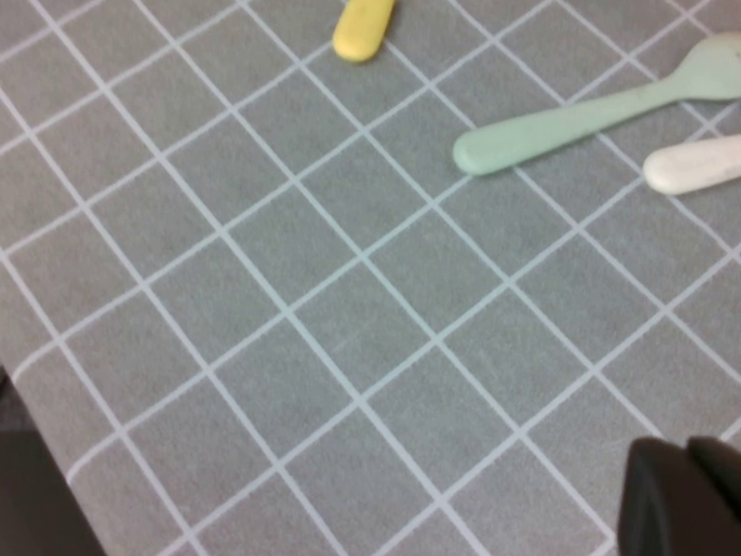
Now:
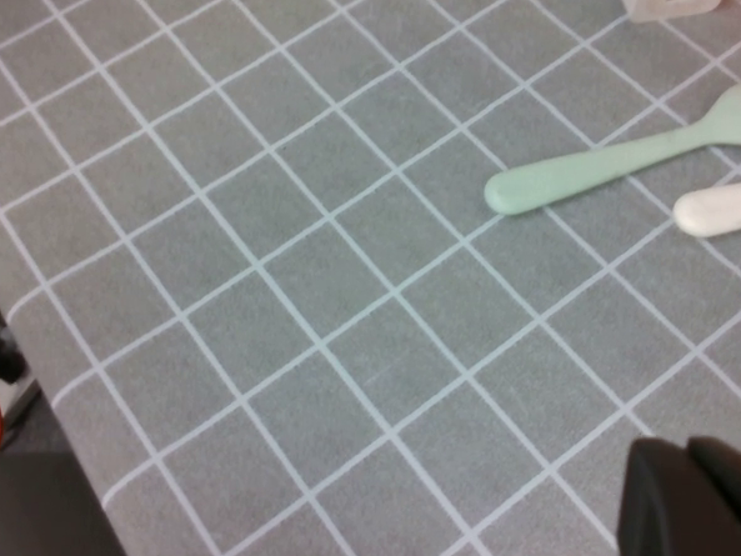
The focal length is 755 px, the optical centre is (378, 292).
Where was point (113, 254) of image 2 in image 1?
[71, 222]
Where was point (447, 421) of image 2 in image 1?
[417, 387]
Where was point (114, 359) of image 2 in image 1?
[75, 330]
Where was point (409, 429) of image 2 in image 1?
[378, 395]
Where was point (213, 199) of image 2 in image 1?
[174, 162]
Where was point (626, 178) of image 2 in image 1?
[596, 135]
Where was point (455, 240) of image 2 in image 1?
[424, 202]
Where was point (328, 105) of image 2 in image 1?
[292, 63]
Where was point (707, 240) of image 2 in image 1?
[677, 198]
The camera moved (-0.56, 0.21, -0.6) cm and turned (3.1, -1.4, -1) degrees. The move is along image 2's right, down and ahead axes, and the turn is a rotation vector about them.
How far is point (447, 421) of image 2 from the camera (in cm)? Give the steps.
Same point in image 1: (417, 387)
Lens distortion: small
Without the rotation = (417, 387) rotated by (-3.1, 1.4, 1) degrees = (434, 430)
Disparity in x = 434 - 447 = -13 px
Pixels from centre = 434 - 378 = 56 px
Depth = (focal length · move right - pixels from centre · move ahead) / disparity = (755 · (-0.56) - 56 · (-0.6)) / (-13) = (-422.8 - (-33.6)) / (-13) = -389.2 / (-13) = 29.9 cm
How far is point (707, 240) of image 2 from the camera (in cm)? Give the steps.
Same point in image 1: (677, 198)
Lens distortion: small
Without the rotation = (677, 198) rotated by (-3.1, 1.4, 1) degrees = (698, 244)
Disparity in x = 698 - 707 = -9 px, too small to triangulate
Depth by eye ≈ 32.8 cm
